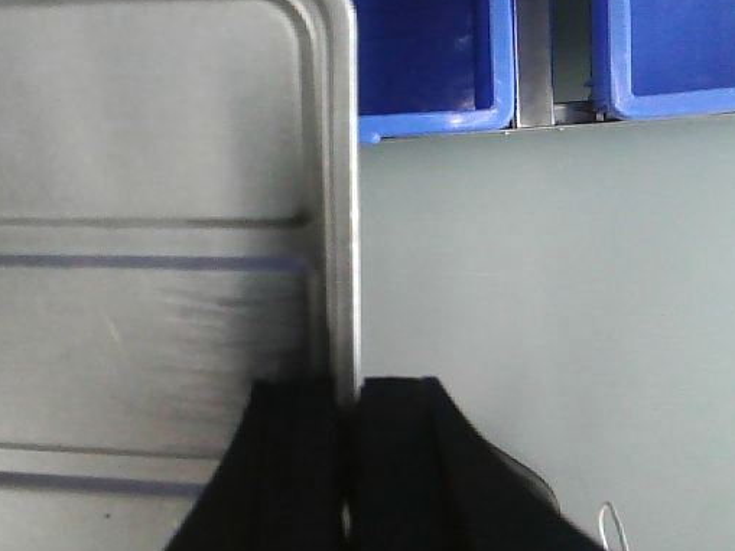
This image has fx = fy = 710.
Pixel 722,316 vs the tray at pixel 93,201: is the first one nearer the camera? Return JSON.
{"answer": false}
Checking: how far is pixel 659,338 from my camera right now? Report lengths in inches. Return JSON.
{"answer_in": 36.9}
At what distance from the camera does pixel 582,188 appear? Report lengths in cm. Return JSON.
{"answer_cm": 91.3}
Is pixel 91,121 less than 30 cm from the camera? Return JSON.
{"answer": true}
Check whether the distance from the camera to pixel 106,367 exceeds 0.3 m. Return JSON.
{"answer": false}
